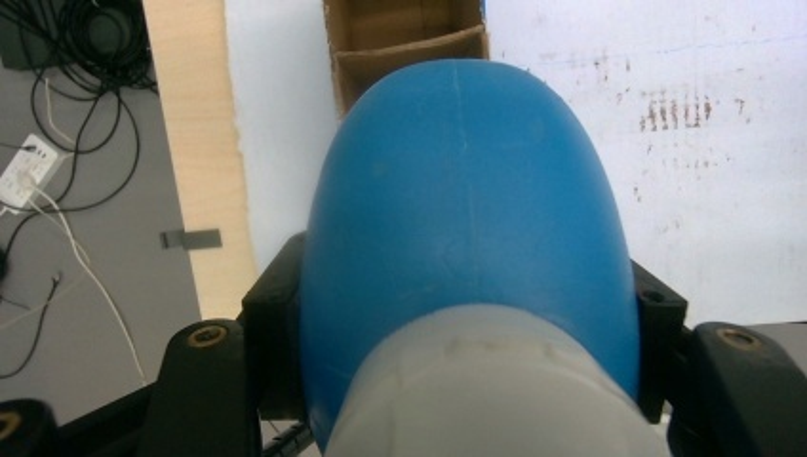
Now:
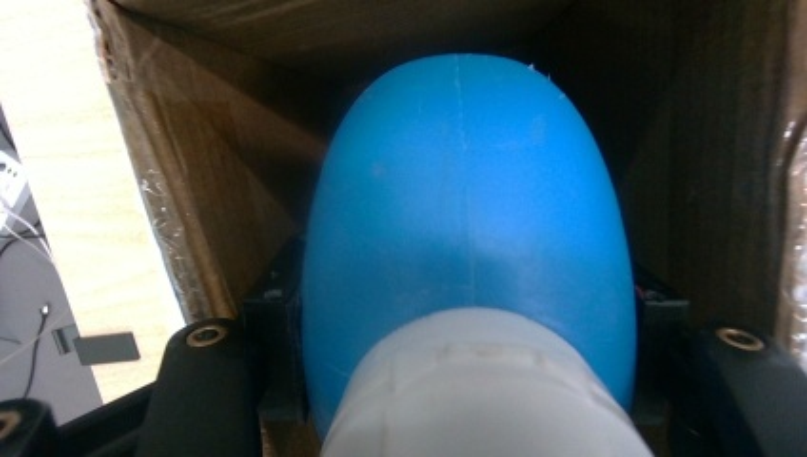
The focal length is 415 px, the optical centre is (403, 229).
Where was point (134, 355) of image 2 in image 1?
[218, 244]
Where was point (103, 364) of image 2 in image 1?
[197, 250]
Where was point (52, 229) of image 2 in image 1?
[176, 162]
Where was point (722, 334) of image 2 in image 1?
on the gripper
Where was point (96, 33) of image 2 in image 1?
[328, 60]
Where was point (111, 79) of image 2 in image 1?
[330, 71]
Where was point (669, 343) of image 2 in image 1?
on the gripper
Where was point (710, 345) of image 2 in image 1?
on the gripper
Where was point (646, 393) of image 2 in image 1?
on the gripper
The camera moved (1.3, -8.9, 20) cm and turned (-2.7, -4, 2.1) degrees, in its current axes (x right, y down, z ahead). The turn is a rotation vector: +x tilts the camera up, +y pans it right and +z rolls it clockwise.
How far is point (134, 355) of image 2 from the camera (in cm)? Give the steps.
In image 1: (218, 244)
Lens distortion: small
With the camera's turn undone = (218, 244) rotated by (2.7, 4, -2.1) degrees = (252, 230)
Disparity in y = 230 − 355 = -125 px
Pixels from centre = 230 − 229 = 1 px
Depth = (focal length × move down − pixels from centre × move ahead) ÷ disparity = (415 × (-8.9) − 1 × 20) ÷ (-125) = (-3693.5 − 20) ÷ (-125) = -3713.5 ÷ (-125) = 29.7 cm
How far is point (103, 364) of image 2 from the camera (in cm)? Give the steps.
In image 1: (197, 250)
Lens distortion: small
With the camera's turn undone = (197, 250) rotated by (2.7, 4, -2.1) degrees = (233, 237)
Disparity in x = 233 − 103 = 130 px
Pixels from centre = 233 − 403 = -170 px
Depth = (focal length × move right − pixels from centre × move ahead) ÷ disparity = (415 × 1.3 − (-170) × 20) ÷ 130 = (539.5 − (-3400)) ÷ 130 = 3939.5 ÷ 130 = 30.3 cm
